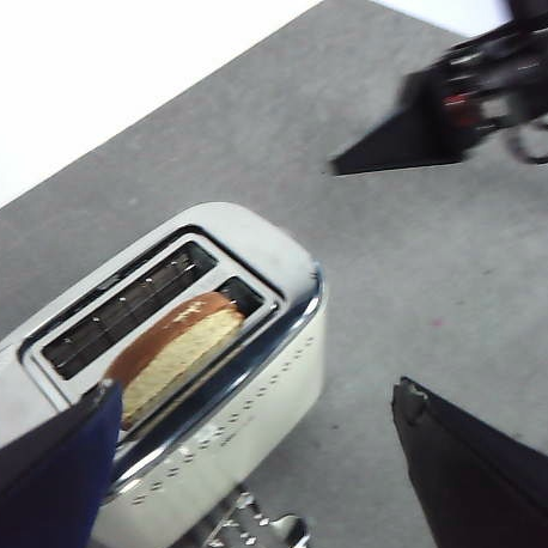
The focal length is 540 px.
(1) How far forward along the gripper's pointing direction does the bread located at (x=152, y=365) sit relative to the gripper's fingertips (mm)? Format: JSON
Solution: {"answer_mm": 176}
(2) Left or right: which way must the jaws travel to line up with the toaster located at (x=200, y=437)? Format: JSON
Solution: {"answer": "left"}
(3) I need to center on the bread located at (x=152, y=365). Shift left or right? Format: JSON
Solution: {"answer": "left"}
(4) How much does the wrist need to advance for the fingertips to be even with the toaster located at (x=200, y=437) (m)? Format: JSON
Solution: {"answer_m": 0.189}
